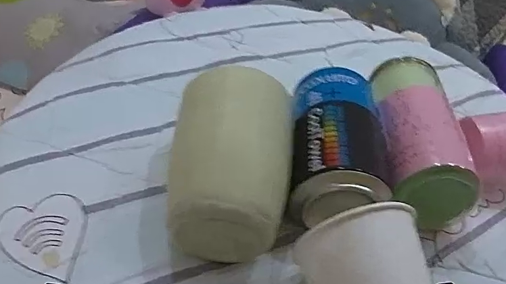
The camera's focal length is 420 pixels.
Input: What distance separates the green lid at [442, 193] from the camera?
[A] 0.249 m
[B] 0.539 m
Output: A
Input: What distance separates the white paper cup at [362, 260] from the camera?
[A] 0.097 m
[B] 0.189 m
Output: B
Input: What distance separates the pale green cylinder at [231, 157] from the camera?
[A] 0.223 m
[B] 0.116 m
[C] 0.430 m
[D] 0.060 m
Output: A
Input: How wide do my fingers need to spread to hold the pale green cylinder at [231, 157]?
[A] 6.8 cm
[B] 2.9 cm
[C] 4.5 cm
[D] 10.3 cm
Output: A
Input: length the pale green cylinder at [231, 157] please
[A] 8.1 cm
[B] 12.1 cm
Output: B
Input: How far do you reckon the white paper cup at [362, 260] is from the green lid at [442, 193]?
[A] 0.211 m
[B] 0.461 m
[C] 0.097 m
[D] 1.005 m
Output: C
